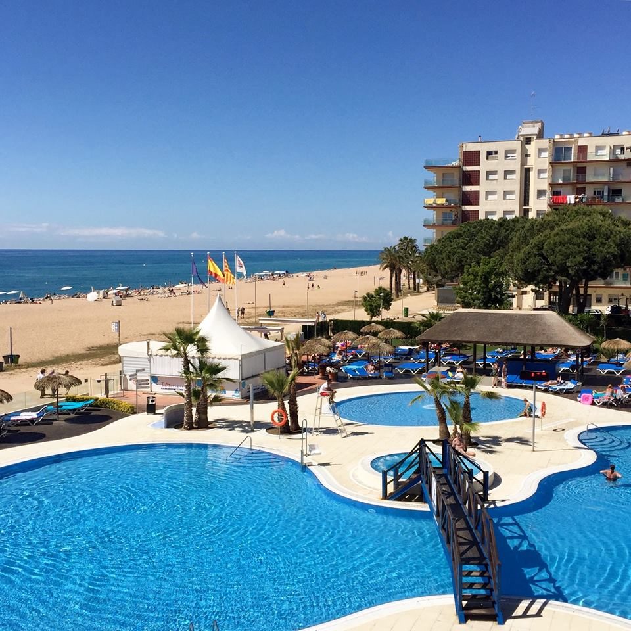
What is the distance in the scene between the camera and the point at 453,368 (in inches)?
1313

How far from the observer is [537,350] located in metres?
38.3

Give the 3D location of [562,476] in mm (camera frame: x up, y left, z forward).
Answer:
(-4693, -7227, 18016)

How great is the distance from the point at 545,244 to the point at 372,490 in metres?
33.5

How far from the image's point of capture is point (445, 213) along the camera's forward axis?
7244 centimetres

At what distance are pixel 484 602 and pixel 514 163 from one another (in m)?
66.2

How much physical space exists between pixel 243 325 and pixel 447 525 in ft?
137

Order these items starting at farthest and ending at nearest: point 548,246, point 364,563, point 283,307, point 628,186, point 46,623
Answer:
point 283,307
point 628,186
point 548,246
point 364,563
point 46,623

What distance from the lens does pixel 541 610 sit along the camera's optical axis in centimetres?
1097

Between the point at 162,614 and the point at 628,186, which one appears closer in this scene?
the point at 162,614

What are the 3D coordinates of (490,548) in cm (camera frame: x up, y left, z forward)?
(-413, -311, 1094)

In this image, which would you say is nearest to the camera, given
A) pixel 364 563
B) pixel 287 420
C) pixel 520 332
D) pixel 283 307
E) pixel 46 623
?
pixel 46 623

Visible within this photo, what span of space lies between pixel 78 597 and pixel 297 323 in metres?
34.0

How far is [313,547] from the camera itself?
14.2 metres

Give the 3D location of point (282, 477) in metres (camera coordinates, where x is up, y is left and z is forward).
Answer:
(-4.86, 0.98, 18.50)

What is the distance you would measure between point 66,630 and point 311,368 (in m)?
24.4

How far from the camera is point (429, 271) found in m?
67.9

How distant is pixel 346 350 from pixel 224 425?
1571 cm

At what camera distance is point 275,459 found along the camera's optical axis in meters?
20.0

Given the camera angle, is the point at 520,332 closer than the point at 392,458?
No

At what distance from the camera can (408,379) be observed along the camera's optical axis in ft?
106

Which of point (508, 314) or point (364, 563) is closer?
point (364, 563)

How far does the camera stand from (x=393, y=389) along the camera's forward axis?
29953 millimetres
